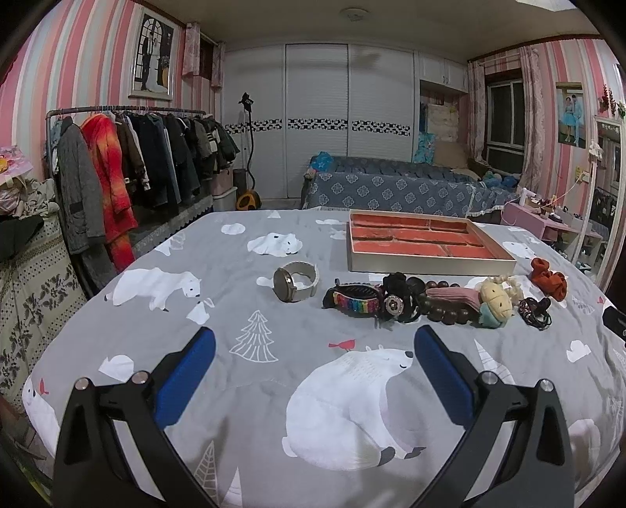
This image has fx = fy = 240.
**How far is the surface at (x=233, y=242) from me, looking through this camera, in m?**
0.481 meters

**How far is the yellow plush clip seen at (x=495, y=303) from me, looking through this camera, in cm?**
23.8 centimeters

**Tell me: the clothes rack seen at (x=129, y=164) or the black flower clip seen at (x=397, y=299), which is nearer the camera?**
the black flower clip

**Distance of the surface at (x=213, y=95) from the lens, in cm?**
280.9 centimeters

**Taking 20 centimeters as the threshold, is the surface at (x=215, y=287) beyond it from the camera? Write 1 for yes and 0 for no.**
1

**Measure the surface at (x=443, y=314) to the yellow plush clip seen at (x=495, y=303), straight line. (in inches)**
2.9 inches

